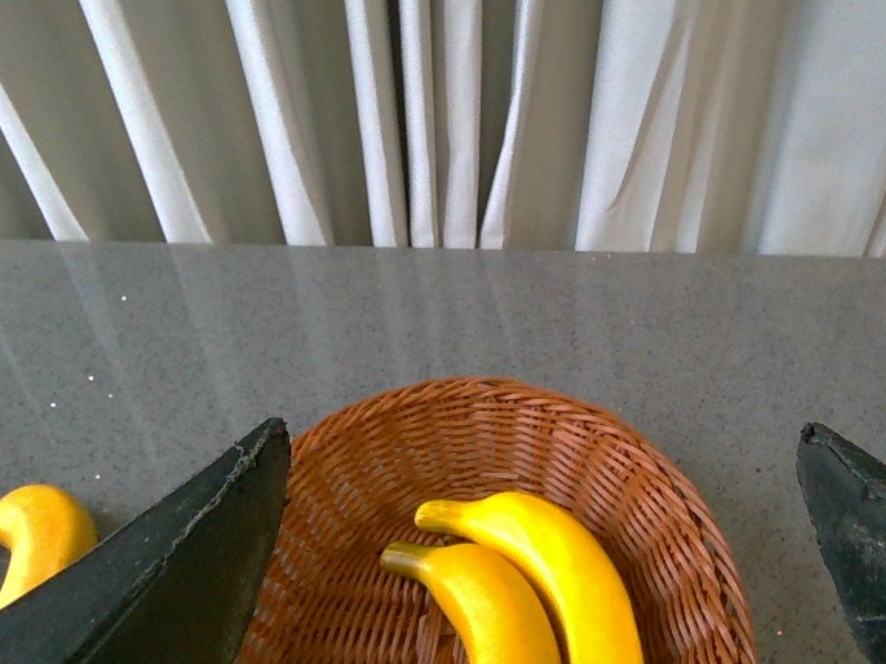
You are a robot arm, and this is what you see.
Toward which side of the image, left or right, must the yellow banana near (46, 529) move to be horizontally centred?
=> right
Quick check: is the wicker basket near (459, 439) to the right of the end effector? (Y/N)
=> N.
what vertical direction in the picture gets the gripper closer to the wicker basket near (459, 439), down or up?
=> down
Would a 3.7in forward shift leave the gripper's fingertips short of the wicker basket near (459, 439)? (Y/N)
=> Y.
